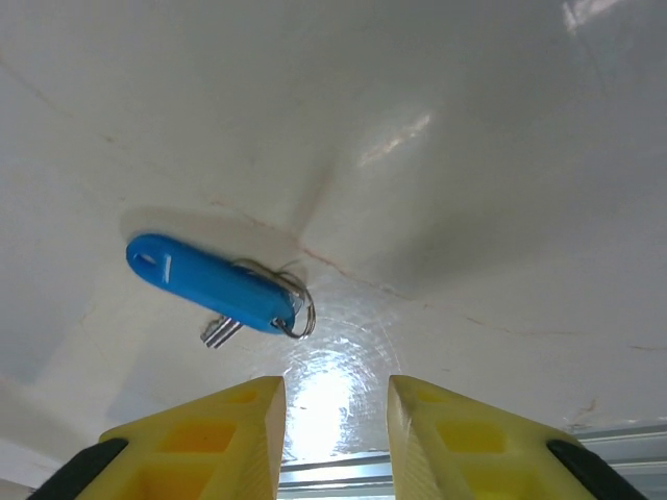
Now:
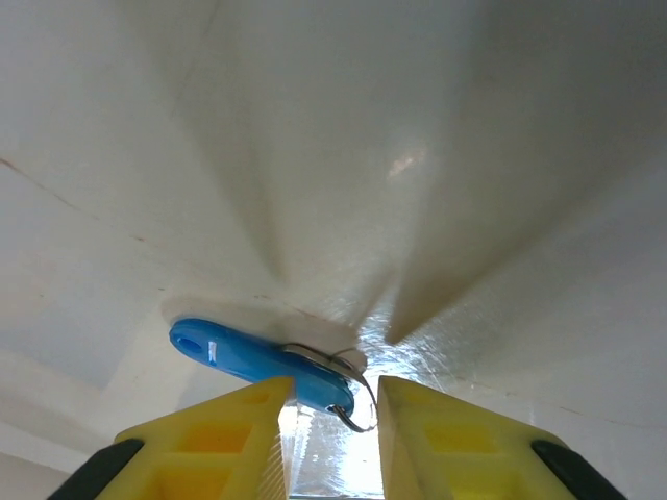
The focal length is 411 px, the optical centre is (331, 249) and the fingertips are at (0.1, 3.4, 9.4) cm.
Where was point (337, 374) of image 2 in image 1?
[281, 288]
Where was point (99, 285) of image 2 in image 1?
[61, 196]
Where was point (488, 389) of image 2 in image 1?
[409, 302]
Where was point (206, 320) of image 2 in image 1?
[163, 235]
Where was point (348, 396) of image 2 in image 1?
[290, 309]
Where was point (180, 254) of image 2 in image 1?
[145, 156]
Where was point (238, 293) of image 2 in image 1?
[195, 201]
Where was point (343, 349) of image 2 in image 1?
[287, 262]
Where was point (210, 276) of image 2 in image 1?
[170, 182]
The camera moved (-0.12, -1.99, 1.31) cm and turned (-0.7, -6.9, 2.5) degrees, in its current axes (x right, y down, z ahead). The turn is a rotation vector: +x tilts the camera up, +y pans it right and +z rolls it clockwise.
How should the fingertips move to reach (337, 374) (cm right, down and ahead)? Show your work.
In image 1: (281, 288)
Lens distortion: small
Corrected for the turn = (281, 288) rotated by (0.7, 6.9, -2.5) degrees = (332, 284)
Shift in y = 284 - 374 = -90 px
Pixels from centre = 284 - 249 = 35 px
Depth = (focal length * move down - pixels from centre * move ahead) / shift = (411 * (-1.99) - 35 * 1.31) / (-90) = (-817.89 - 45.85) / (-90) = -863.74 / (-90) = 9.6 cm
Right of the camera = (x - centre x) * depth / focal length = (337 - 331) * 9.6 / 411 = 0.1 cm
Down from the camera = (y - centre y) * depth / focal length = (374 - 249) * 9.6 / 411 = 2.9 cm
Offset = (right, down, depth) - fingertips = (0.1, 2.9, 9.6) - (0.1, 3.4, 9.4) = (0.0, -0.5, 0.2) cm
Between the fingers? yes
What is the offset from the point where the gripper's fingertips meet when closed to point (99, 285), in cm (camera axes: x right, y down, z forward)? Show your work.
In image 1: (61, 196)
Lens distortion: small
Corrected for the turn = (61, 196) rotated by (0.7, 6.9, -2.5) degrees = (125, 205)
Shift in y = 205 - 285 = -80 px
Pixels from centre = 205 - 249 = -44 px
Depth = (focal length * move down - pixels from centre * move ahead) / shift = (411 * (-1.99) - (-44) * 1.31) / (-80) = (-817.89 - (-57.64)) / (-80) = -760.25 / (-80) = 9.5 cm
Right of the camera = (x - centre x) * depth / focal length = (99 - 331) * 9.5 / 411 = -5.4 cm
Down from the camera = (y - centre y) * depth / focal length = (285 - 249) * 9.5 / 411 = 0.8 cm
Offset = (right, down, depth) - fingertips = (-5.4, 0.8, 9.5) - (0.1, 3.4, 9.4) = (-5.5, -2.6, 0.1) cm
Between the fingers? no
